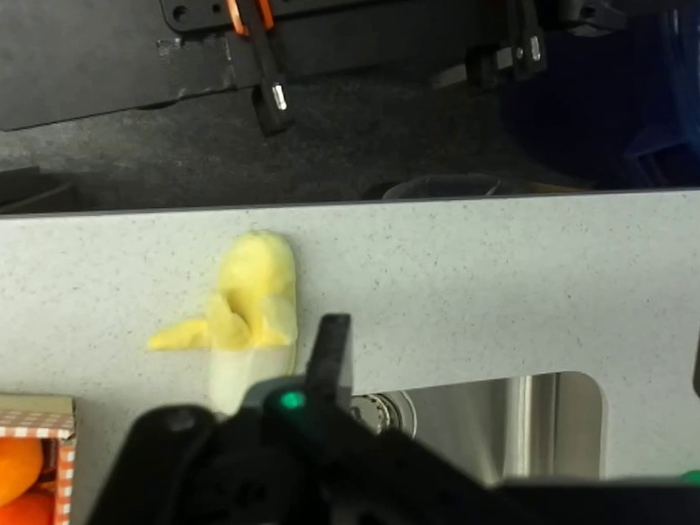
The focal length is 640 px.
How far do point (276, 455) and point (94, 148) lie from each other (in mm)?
1318

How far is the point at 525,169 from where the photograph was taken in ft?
4.763

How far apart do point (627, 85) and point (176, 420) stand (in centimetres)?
89.5

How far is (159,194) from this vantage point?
1.344 m

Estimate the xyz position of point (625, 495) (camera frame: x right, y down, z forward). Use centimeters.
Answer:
(4.0, 3.4, 9.1)

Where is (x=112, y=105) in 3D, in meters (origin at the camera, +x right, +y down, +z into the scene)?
(-0.173, -0.115, 0.481)

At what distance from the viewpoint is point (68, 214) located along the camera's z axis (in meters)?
0.448

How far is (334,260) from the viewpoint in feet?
1.576

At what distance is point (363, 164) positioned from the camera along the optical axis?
1391 mm

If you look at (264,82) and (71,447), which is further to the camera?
(264,82)

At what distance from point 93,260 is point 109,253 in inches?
0.44

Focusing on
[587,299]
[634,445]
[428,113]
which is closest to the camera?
[587,299]

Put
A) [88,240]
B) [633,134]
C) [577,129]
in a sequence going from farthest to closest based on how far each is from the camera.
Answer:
[577,129] > [633,134] > [88,240]

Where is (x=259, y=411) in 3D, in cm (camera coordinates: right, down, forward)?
(-1.7, 2.8, 12.1)

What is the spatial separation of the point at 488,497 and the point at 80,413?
44.5 centimetres

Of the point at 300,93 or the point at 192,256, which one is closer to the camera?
the point at 192,256

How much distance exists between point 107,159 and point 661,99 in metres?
1.024

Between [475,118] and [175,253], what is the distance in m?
1.077

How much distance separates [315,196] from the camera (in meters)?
1.390

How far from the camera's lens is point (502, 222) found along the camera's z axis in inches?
19.58

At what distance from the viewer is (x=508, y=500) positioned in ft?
0.290

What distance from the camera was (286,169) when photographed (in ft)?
4.487

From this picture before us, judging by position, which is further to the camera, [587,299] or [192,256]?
[587,299]
